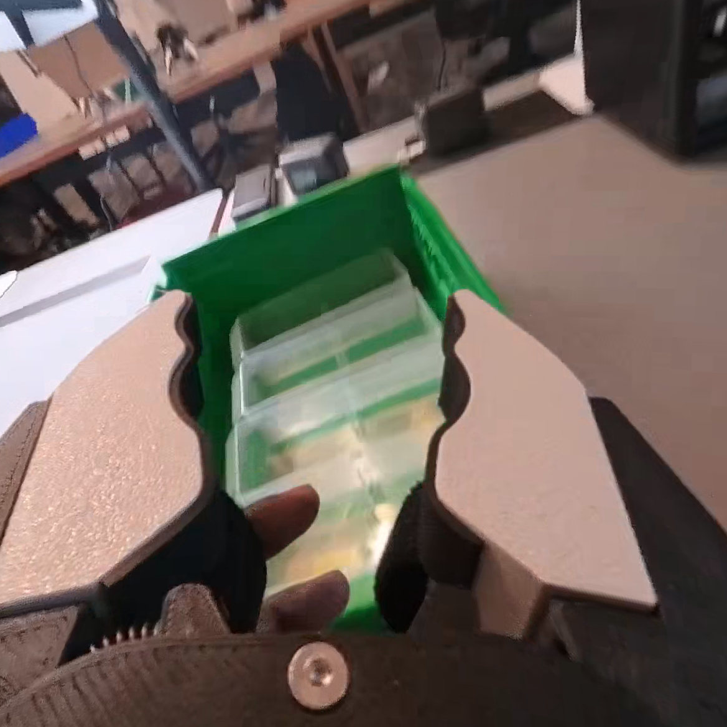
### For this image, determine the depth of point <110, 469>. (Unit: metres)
Estimated at 0.074 metres.

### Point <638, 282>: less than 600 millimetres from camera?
Yes

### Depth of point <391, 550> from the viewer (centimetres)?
Its depth is about 22.6 centimetres.

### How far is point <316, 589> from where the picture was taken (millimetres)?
176 millimetres or so.

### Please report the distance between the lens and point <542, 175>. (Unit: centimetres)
49.0 centimetres, roughly.

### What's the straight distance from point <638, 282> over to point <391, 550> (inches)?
Somewhere around 10.1 inches.

